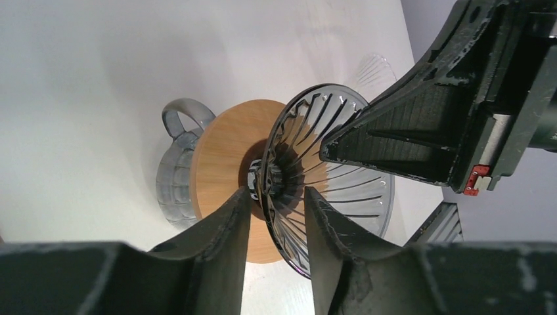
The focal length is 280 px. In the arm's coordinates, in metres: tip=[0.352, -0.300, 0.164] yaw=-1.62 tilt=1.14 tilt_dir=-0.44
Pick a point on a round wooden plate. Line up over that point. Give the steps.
Round wooden plate: at (232, 140)
Where the gripper would land: (177, 192)
Offset right in the image ≈ 0.000 m
Offset up in the image ≈ 0.035 m
Image right, in the arm's axes = (cos(yaw), sin(yaw)) = (cos(-1.62), sin(-1.62)) = (-0.049, -0.999)
Image up, in the arm's axes = (-sin(yaw), cos(yaw)) = (0.999, -0.049)
Move = offset right × image right + offset up × image up = 0.000 × (-0.049, -0.999) + 0.035 × (0.999, -0.049) = (0.035, -0.002) m
Target = tip + move = (0.352, -0.300) + (0.035, -0.002) = (0.387, -0.302) m
Length of the move = √(0.035² + (-0.002)²) = 0.035 m
Lined up before moving (within 0.02 m)? 0.035 ≥ 0.02, so no
